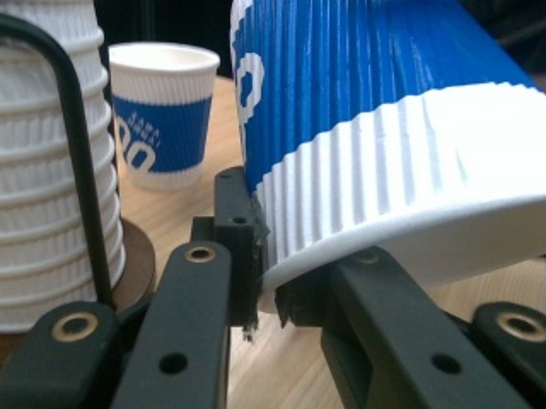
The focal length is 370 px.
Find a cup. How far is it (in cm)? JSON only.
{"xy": [161, 109], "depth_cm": 23.4}
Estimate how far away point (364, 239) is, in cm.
7.2
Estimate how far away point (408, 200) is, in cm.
7.0
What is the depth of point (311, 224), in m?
0.080
